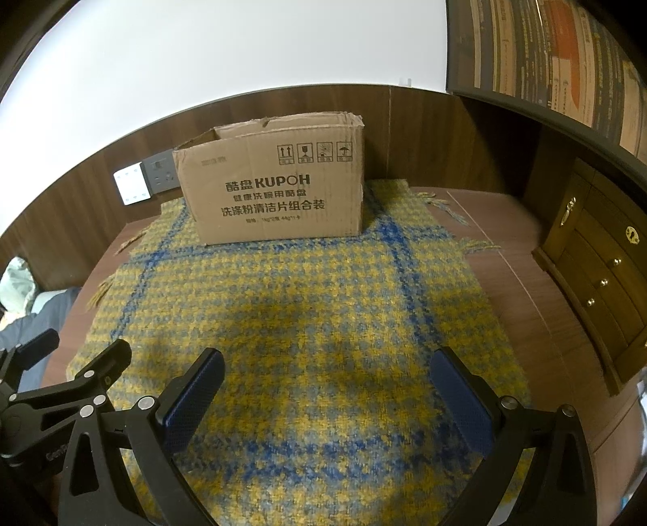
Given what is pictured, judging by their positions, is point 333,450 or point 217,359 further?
point 333,450

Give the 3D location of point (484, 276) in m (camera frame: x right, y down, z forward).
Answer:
(0.207, -0.003, 0.284)

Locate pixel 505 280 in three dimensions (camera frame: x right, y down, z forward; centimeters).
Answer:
(24.1, 0.2, 27.7)

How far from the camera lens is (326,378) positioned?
19.7cm

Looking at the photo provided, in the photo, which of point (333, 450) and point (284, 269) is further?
point (284, 269)

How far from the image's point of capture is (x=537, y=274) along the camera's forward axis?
284mm

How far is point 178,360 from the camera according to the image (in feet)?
0.68

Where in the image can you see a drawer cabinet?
(599, 267)

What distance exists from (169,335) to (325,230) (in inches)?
9.08

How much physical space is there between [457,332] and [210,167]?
32.4 centimetres

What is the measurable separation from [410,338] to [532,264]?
0.27 metres

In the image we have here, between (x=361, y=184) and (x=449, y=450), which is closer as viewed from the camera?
(x=449, y=450)

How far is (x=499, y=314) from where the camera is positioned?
24.0 centimetres

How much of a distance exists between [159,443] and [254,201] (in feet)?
0.93

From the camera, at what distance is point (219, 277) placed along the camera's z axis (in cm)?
28.8

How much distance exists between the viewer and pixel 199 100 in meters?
0.34

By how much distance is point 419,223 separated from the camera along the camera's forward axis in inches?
13.90

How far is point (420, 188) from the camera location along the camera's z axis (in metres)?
0.47
